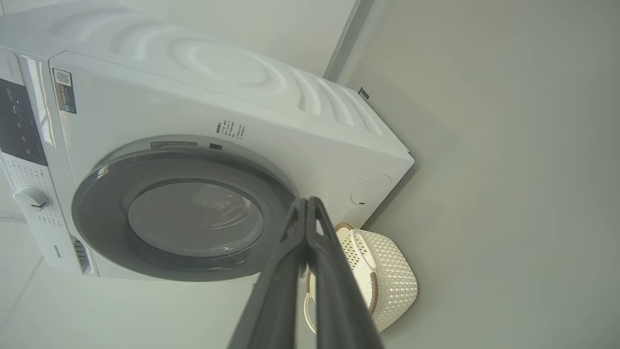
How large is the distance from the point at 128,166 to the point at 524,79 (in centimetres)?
67.0

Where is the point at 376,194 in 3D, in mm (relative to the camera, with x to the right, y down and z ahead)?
(166, 47, 587)

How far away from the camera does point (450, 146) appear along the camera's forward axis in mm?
501

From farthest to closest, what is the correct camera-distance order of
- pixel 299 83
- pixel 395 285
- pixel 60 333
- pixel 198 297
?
pixel 198 297, pixel 60 333, pixel 299 83, pixel 395 285

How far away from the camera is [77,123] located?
35.5cm

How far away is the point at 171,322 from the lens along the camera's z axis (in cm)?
117.7

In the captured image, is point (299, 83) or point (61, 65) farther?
point (299, 83)

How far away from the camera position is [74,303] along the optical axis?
103.5cm

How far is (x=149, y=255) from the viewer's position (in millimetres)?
583

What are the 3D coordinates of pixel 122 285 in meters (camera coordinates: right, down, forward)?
(-0.910, 0.541, 1.148)

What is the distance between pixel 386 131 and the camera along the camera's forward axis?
0.63 metres

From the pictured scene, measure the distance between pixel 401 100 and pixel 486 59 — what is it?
22.5cm

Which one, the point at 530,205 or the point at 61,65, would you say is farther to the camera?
the point at 530,205

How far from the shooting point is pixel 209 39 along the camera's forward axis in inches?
23.31

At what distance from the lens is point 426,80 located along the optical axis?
0.59 meters

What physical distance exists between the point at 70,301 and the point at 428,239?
1.49 meters

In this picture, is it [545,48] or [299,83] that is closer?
[545,48]

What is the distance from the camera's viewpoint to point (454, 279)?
0.44 meters

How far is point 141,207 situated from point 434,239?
0.62 metres

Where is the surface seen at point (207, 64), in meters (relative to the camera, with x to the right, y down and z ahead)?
(-0.199, -0.219, 0.471)

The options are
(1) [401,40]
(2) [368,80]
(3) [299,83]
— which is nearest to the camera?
(3) [299,83]

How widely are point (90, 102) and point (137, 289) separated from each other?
121.0 cm

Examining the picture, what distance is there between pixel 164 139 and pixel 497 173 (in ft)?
1.87
